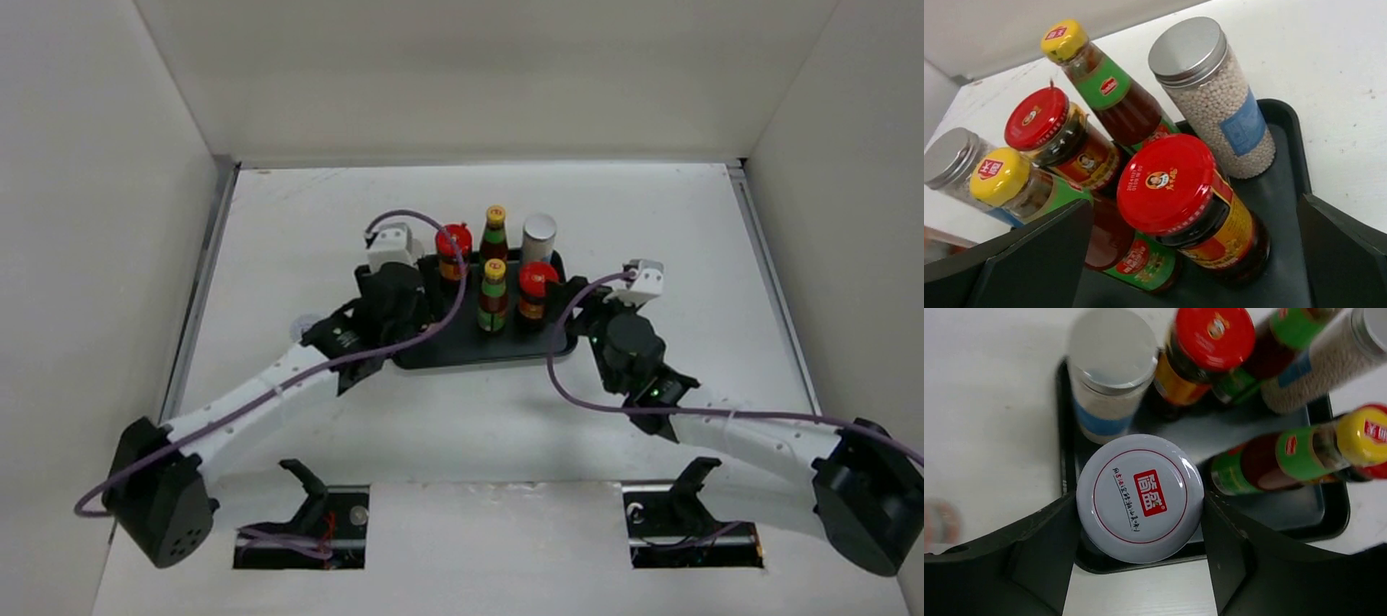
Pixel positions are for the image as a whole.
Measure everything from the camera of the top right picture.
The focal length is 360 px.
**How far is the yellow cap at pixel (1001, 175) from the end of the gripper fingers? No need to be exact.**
about 11 centimetres

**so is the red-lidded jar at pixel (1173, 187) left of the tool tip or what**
yes

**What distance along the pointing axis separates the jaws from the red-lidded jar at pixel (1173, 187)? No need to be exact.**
about 4 centimetres

